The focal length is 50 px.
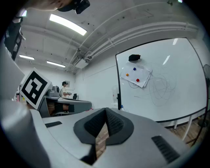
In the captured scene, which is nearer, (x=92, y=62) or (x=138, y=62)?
(x=138, y=62)

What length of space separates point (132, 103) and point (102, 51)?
6.771ft

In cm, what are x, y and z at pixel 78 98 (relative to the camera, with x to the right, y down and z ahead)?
(-210.2, 117.6, 354.3)

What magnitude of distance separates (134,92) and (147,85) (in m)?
0.147

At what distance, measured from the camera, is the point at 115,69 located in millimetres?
1782

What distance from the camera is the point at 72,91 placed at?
4.314 meters

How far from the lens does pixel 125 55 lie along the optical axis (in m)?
0.586

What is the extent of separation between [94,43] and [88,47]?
1.920ft

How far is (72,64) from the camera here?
3.021 m

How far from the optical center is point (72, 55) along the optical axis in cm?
268.6

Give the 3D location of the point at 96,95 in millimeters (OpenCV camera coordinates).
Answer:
(-437, 548, 2272)

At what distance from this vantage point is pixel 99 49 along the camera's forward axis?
5.985 ft

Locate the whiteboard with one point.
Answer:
[164, 82]

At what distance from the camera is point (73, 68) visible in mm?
3750

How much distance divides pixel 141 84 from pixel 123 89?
21.1 centimetres

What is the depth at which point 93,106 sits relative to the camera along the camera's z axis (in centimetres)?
232.6

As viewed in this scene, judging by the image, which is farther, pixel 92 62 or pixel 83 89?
pixel 83 89

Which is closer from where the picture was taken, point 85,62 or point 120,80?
point 120,80
